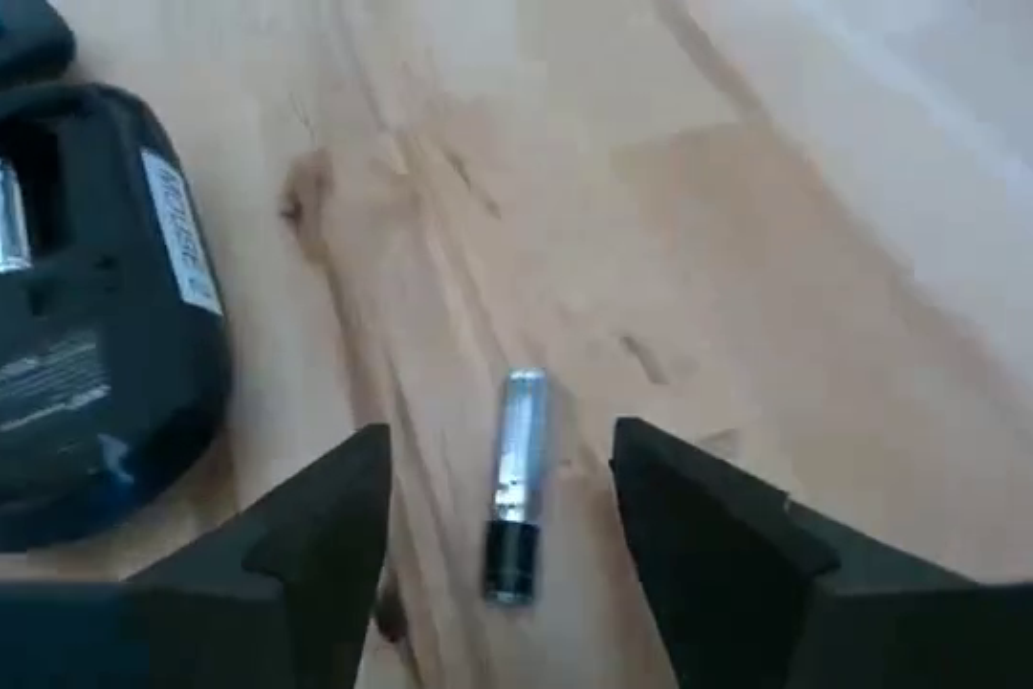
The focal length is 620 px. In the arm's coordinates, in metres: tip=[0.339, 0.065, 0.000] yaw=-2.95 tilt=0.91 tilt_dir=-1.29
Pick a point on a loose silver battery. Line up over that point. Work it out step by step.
Loose silver battery: at (515, 487)
Going straight down, the gripper lands at: (513, 476)
Error right in the picture ≈ 0.000 m
Error up in the picture ≈ -0.002 m
Picture right, in the arm's axes = (cos(yaw), sin(yaw)) = (cos(-2.95), sin(-2.95)) = (-0.982, -0.190)
Picture up, in the arm's axes = (-sin(yaw), cos(yaw)) = (0.190, -0.982)
Move = error right × picture right + error up × picture up = 0.000 × (-0.982, -0.190) + (-0.002) × (0.190, -0.982) = (0.000, 0.002) m
New position = tip + move = (0.339, 0.065) + (0.000, 0.002) = (0.339, 0.067) m
Distance to move = √(0.000² + 0.002²) = 0.002 m
Lined up already (within 0.02 m)? 0.002 < 0.02, so yes
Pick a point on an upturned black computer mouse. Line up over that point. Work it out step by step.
Upturned black computer mouse: at (44, 305)
Going straight down, the gripper lands at: (513, 476)
Error right in the picture ≈ -0.089 m
Error up in the picture ≈ 0.029 m
Picture right, in the arm's axes = (cos(yaw), sin(yaw)) = (cos(-2.95), sin(-2.95)) = (-0.982, -0.190)
Picture up, in the arm's axes = (-sin(yaw), cos(yaw)) = (0.190, -0.982)
Move = error right × picture right + error up × picture up = -0.089 × (-0.982, -0.190) + 0.029 × (0.190, -0.982) = (0.093, -0.012) m
New position = tip + move = (0.339, 0.065) + (0.093, -0.012) = (0.432, 0.053) m
Distance to move = √(0.093² + (-0.012)²) = 0.094 m
Lined up already (within 0.02 m)? 0.094 ≥ 0.02, so no
